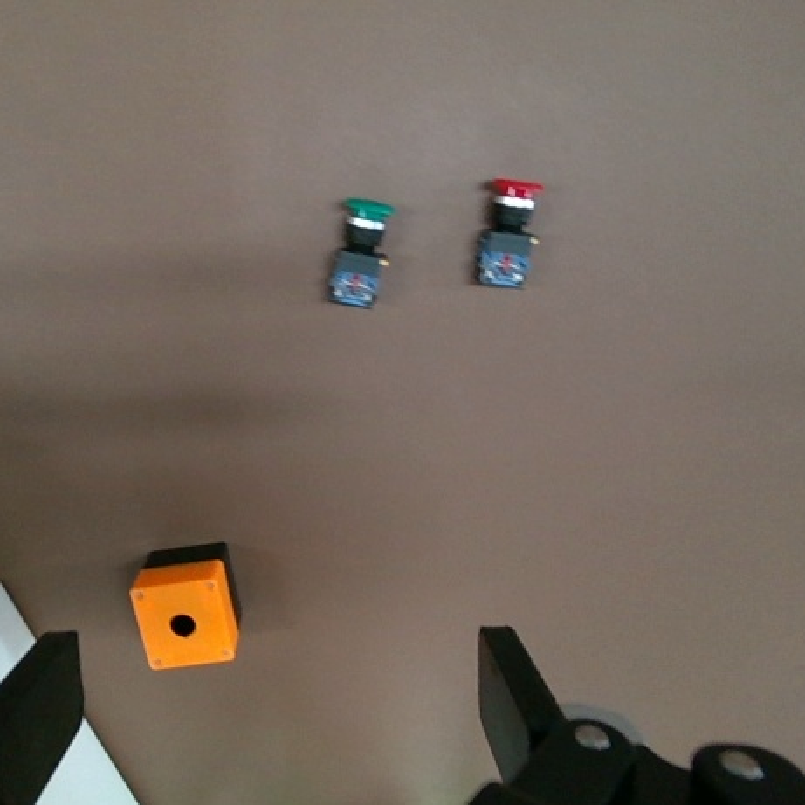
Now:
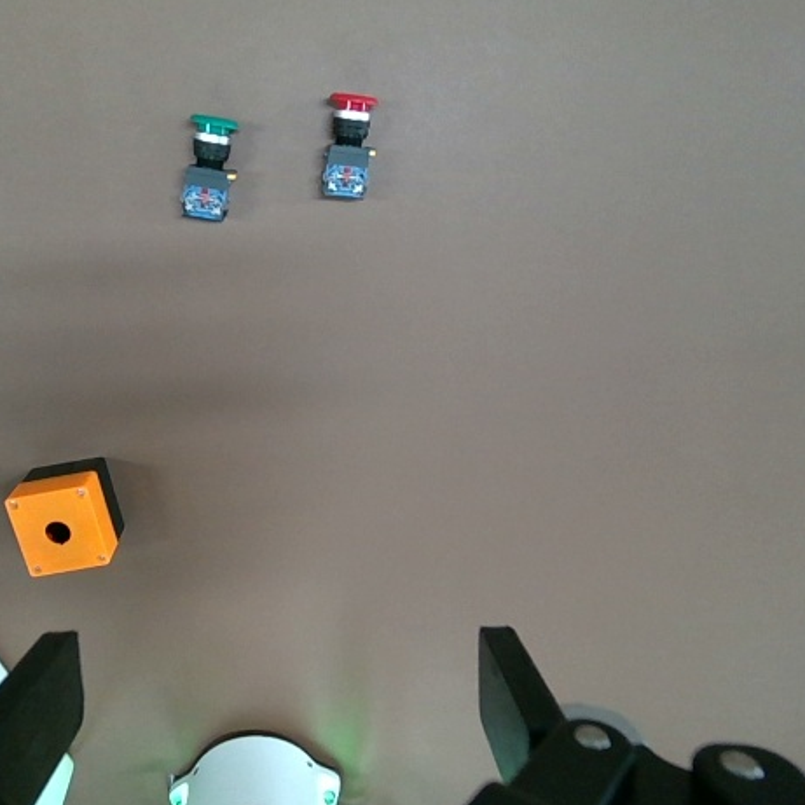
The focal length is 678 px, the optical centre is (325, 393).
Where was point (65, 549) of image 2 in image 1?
[188, 642]
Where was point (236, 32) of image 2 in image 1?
[396, 115]
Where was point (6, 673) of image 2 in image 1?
[107, 758]
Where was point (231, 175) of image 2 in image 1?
[383, 261]
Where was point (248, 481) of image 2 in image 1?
[374, 572]
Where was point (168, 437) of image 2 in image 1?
[294, 524]
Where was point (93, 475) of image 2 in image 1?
[219, 566]
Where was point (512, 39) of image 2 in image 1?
[686, 124]
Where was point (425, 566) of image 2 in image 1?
[554, 667]
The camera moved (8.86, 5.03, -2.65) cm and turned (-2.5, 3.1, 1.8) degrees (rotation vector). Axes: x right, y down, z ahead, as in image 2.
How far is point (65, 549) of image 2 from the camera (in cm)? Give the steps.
Match in image 1: (188, 642)
Lens distortion: small
With the camera's turn undone = (188, 642) rotated by (2.5, -3.1, -1.8) degrees = (159, 616)
Disparity in x = 159 − 65 = 94 px
Pixels from centre = 159 − 325 = -166 px
Depth = (focal length × move right − pixels from centre × move ahead) / disparity = (678 × 8.86 − (-166) × (-2.65)) / 94 = (6007.08 − 439.9) / 94 = 5567.18 / 94 = 59.2 cm
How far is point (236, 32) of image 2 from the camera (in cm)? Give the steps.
Match in image 1: (396, 115)
Lens distortion: small
With the camera's turn undone = (396, 115) rotated by (2.5, -3.1, -1.8) degrees = (351, 79)
Disparity in x = 351 − 236 = 115 px
Pixels from centre = 351 − 325 = 26 px
Depth = (focal length × move right − pixels from centre × move ahead) / disparity = (678 × 8.86 − 26 × (-2.65)) / 115 = (6007.08 − (-68.9)) / 115 = 6075.98 / 115 = 52.8 cm
